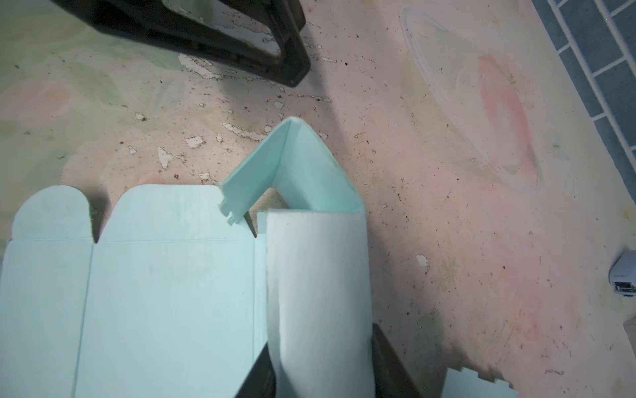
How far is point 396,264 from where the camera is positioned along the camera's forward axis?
0.21 metres

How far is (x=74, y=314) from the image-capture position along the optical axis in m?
0.14

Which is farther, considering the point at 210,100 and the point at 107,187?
the point at 210,100

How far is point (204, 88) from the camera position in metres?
0.19

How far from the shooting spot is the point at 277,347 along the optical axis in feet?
0.24

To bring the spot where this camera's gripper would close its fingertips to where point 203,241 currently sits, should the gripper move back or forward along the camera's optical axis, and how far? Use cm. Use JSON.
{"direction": "forward", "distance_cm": 6.9}

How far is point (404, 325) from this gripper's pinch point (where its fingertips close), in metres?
0.14

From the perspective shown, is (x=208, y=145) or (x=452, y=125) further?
(x=452, y=125)

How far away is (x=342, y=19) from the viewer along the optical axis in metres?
0.25

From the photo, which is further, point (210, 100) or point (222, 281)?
point (210, 100)

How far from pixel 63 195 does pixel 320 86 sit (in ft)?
0.69

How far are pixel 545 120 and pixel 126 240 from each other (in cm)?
50.8

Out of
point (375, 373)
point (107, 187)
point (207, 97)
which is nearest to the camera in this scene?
point (375, 373)

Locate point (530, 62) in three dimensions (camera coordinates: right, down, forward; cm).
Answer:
(31.7, -21.0, 34.4)

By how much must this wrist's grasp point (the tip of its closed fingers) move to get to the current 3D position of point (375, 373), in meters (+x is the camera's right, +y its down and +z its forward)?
(0.019, 0.002, -0.018)

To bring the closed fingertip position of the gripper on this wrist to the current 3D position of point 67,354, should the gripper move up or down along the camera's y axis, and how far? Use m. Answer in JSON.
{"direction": "down", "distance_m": 0.030}

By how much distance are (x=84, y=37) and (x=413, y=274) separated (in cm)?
32.5

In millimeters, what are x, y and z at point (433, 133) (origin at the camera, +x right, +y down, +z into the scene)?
(126, -80, 257)

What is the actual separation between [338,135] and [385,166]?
0.184ft

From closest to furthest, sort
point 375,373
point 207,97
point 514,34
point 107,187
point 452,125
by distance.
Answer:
point 375,373 < point 107,187 < point 207,97 < point 452,125 < point 514,34

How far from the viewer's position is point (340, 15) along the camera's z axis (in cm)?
25.1

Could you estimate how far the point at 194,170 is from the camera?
6.90 inches

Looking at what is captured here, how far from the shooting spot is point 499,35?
13.19 inches

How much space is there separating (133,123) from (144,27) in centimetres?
11.7

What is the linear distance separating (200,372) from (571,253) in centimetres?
42.3

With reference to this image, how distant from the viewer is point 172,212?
6.37 inches

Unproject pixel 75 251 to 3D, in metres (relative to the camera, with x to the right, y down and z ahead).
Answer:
(-0.158, 0.025, 0.143)
